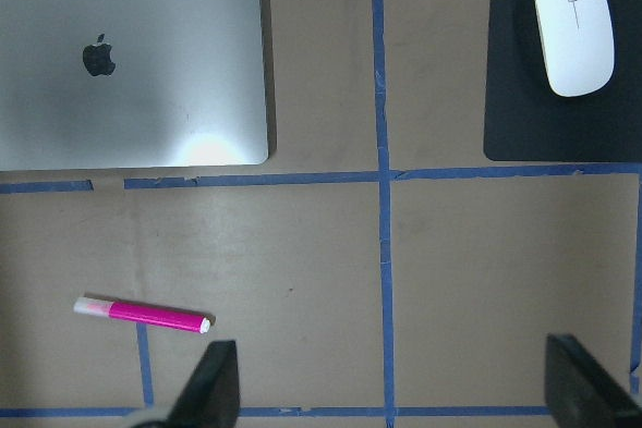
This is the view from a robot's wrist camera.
Measured at the fingertips, my distance to the notebook at (131, 46) is 40.7 cm.
Measured at the fingertips, my distance to the mouse at (573, 28) is 36.2 cm.
Measured at the fingertips, my distance to the pen at (142, 313) is 41.4 cm.
